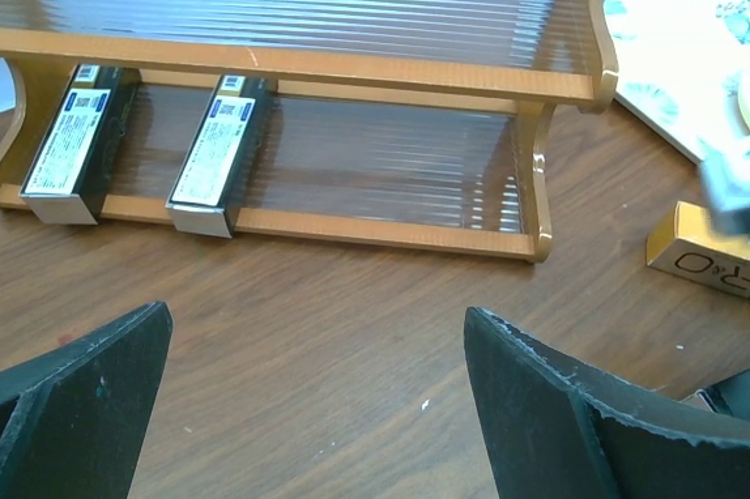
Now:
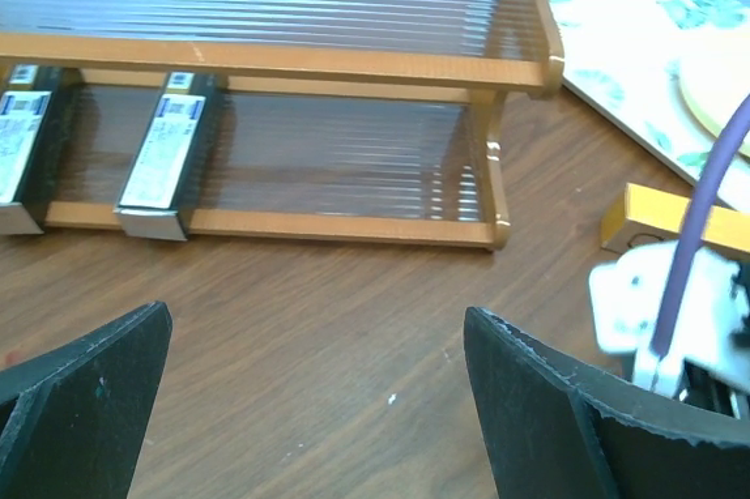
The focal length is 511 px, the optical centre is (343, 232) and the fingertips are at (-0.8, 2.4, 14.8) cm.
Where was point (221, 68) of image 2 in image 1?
[274, 73]
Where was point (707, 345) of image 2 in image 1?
out of view
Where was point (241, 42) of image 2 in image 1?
[294, 48]
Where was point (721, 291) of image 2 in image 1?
out of view
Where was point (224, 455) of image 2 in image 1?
[258, 447]
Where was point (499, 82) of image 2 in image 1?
[548, 95]
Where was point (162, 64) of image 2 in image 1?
[218, 67]
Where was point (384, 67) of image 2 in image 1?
[431, 76]
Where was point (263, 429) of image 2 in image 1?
[297, 425]
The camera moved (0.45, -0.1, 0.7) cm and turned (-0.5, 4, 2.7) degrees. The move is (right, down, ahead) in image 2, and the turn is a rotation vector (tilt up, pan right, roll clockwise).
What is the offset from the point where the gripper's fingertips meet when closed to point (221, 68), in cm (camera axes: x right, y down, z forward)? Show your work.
Match in image 1: (274, 73)
Lens distortion: small
Without the rotation = (274, 73) rotated by (0.5, -4, -2.7) degrees = (229, 70)
Shift in x = 229 - 221 = 8 px, too small to triangulate
Depth by eye ~ 33.3 cm
Right of the camera = (x - centre x) * depth / focal length = (221 - 343) * 33.3 / 511 = -8.0 cm
Down from the camera = (y - centre y) * depth / focal length = (68 - 232) * 33.3 / 511 = -10.7 cm
Offset = (right, down, depth) - fingertips = (-8.0, -10.7, 33.3) - (-0.8, 2.4, 14.8) = (-7.2, -13.1, 18.5) cm
Would the fingertips close on that exact spot? no
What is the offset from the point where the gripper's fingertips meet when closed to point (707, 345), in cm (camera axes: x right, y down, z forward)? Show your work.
Match in image 1: out of view, so can't triangulate
Depth by eye ~ 20.4 cm
Right of the camera ~ 14.8 cm
Down from the camera ~ 4.6 cm
Offset = (right, down, depth) - fingertips = (14.8, 4.6, 20.4) - (-0.8, 2.4, 14.8) = (15.6, 2.2, 5.6) cm
Would the fingertips close on that exact spot? no
